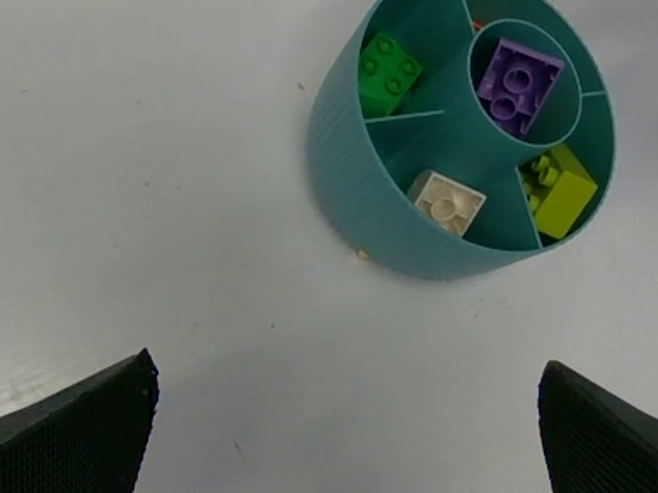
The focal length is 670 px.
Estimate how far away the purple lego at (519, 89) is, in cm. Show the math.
Physical size ≈ 3.1 cm
Edge pixels: (487, 73), (545, 102)
Size in pixels = √((545 − 487)² + (102 − 73)²) = 65 px
Distance = focal length × physical size / size in pixels = 670 × 3.1 / 65 = 32.0 cm
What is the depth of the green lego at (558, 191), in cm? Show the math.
Physical size ≈ 3.0 cm
Edge pixels: (532, 211), (585, 171)
Size in pixels = √((585 − 532)² + (211 − 171)²) = 66 px
Distance = focal length × physical size / size in pixels = 670 × 3.0 / 66 = 30.5 cm
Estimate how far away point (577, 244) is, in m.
0.446
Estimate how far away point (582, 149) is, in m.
0.361
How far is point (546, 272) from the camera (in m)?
0.431
